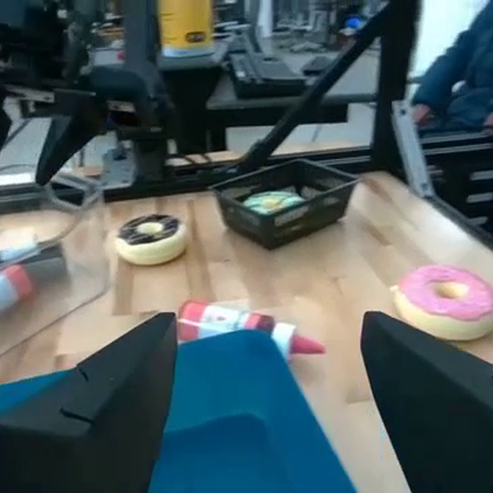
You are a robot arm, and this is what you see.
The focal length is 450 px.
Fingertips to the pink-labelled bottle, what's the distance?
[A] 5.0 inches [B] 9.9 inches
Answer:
B
